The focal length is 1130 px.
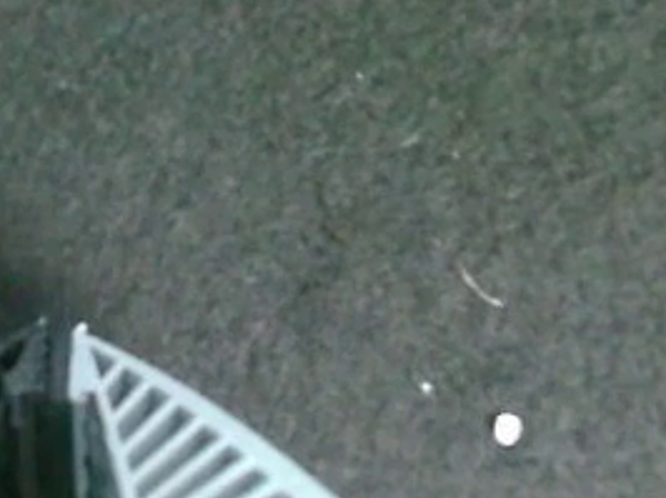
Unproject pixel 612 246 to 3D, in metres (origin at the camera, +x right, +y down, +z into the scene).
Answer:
(0.034, 0.000, 0.149)

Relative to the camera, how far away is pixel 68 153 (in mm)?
149

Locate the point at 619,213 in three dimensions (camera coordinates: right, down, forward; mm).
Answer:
(35, -5, 149)

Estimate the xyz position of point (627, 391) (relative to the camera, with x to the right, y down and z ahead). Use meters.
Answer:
(0.036, 0.017, 0.148)

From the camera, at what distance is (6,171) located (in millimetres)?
148

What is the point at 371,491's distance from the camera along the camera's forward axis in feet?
0.483

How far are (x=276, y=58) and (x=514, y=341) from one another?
0.047 m

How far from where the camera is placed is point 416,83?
0.150 metres

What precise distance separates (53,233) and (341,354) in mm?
41

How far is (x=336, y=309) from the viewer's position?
0.148m

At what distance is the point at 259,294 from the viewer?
14.8cm

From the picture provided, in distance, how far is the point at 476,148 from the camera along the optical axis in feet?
0.490

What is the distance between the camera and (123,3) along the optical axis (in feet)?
0.491

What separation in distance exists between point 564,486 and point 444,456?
1.5 centimetres

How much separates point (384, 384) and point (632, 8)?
0.187 feet

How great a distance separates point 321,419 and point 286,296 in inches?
0.64

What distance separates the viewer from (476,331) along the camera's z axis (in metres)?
0.149
